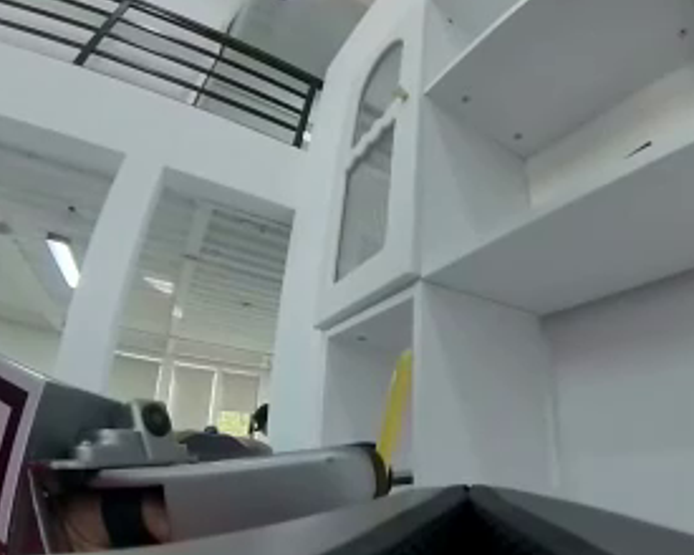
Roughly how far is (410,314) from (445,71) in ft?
1.143

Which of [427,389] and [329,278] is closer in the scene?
[427,389]

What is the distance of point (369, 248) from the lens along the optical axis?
55.3cm

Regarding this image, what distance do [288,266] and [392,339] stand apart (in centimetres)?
148.2

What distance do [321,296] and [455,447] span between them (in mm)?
357

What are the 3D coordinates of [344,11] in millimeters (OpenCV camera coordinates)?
(-143, -2187, 2882)

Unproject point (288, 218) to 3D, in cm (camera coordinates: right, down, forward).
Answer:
(-34.7, -34.7, 232.2)

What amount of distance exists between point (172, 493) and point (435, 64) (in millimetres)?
650

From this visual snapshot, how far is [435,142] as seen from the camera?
0.507 meters

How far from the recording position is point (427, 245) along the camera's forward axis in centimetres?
43.9

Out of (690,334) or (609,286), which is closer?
(690,334)

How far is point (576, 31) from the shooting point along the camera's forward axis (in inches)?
15.07

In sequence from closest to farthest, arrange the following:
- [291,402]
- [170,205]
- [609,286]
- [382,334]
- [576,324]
[609,286] → [576,324] → [382,334] → [291,402] → [170,205]

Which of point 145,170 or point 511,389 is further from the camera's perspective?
point 145,170

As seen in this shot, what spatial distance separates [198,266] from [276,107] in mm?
1376

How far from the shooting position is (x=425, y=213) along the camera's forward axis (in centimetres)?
45.6

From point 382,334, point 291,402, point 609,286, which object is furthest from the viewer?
point 291,402

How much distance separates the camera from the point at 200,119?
2119 millimetres

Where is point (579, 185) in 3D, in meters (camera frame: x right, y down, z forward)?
(0.171, -0.073, 0.246)

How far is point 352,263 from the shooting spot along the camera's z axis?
0.593 m

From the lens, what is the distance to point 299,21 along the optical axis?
3.010 m

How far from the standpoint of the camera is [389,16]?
1.835m

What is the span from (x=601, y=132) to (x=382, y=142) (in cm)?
35.4
